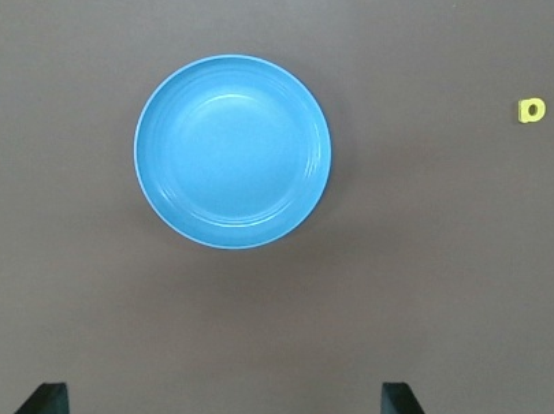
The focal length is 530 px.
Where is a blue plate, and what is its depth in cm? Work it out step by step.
Position in the image: (233, 146)
Opposite edges: (134, 151), (330, 151)
Size in the image = 330 − 134 = 196 px
Physical size ≈ 19.5 cm
Depth = focal length × physical size ÷ size in the image = 530 × 19.5 ÷ 196 = 52.7 cm
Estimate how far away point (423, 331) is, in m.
0.599
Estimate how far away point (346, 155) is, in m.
0.554
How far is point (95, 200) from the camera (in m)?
0.564
